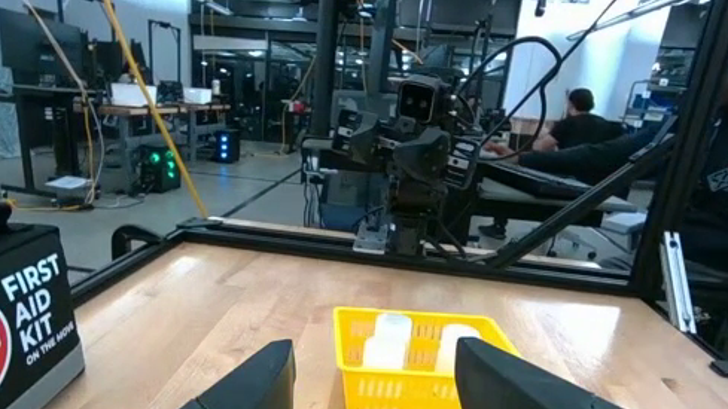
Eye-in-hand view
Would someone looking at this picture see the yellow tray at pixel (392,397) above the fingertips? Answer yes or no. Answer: no
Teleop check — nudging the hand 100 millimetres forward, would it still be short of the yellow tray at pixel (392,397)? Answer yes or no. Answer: yes
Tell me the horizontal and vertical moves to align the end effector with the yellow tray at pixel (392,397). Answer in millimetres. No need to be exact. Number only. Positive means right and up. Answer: [36, -165]
